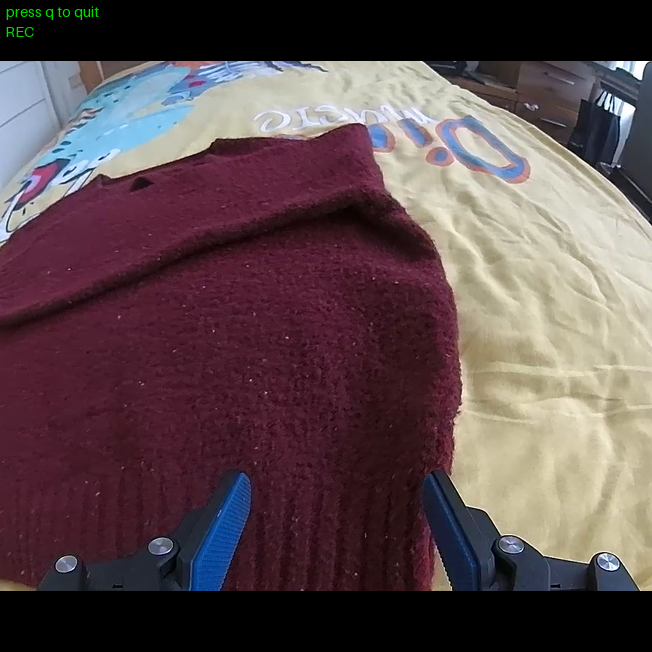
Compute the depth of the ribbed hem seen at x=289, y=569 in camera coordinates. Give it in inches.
4.8 inches

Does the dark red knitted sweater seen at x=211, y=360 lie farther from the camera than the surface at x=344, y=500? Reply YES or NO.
YES

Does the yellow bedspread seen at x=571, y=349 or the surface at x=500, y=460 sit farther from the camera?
the yellow bedspread seen at x=571, y=349

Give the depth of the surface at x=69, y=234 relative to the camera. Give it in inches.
11.4 inches

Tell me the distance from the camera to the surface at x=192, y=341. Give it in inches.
7.6 inches

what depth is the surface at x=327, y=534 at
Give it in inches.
5.1 inches

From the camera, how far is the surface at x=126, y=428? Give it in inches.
6.5 inches

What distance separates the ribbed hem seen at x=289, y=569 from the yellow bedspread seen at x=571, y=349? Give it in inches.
8.6 inches

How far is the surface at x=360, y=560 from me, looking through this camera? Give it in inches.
4.8 inches

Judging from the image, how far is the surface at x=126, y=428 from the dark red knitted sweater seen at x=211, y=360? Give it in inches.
2.5 inches

